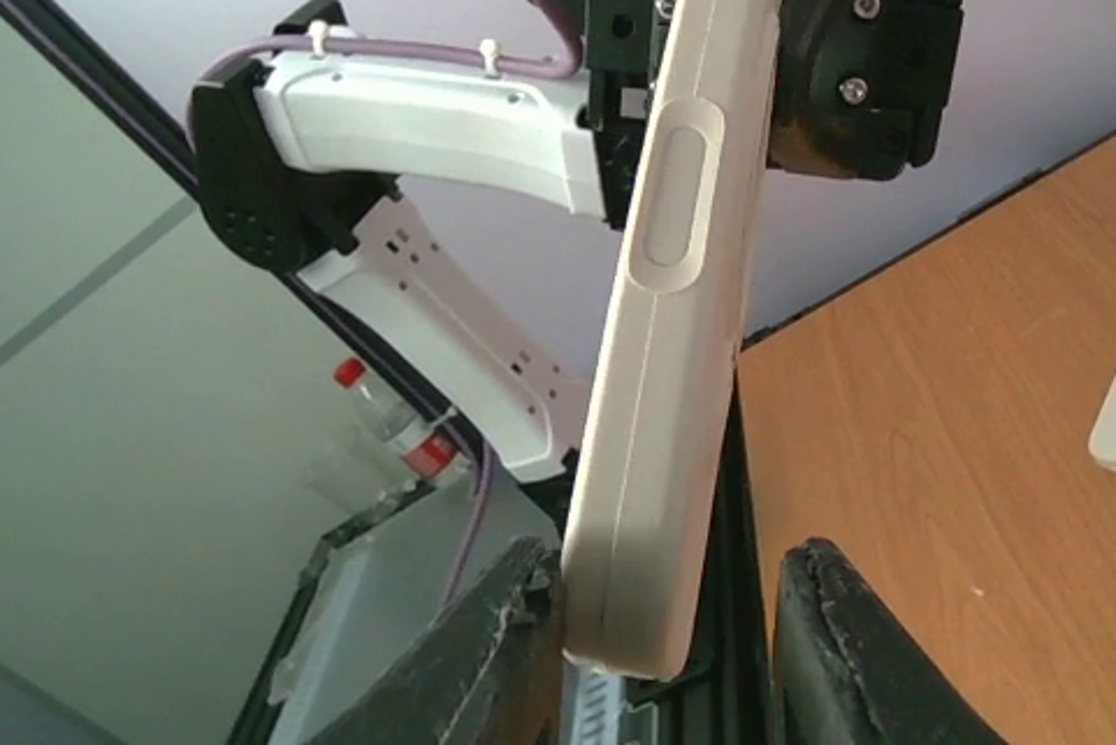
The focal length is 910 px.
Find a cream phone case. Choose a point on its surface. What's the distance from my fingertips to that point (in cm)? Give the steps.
Where the fingertips would meet: at (677, 571), depth: about 9.6 cm
Cream phone case: at (660, 395), depth: about 10.3 cm
Forward = object depth - fingertip depth = 10.3 - 9.6 = 0.7 cm
Right of the fingertips: about -0.2 cm
Down from the fingertips: about -1.8 cm
Distance = sqrt(forward^2 + right^2 + down^2) = sqrt(0.7^2 + (-0.2)^2 + (-1.8)^2) = 1.9 cm
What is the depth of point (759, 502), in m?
0.662
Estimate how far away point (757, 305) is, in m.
0.906
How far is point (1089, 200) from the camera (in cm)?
69.1
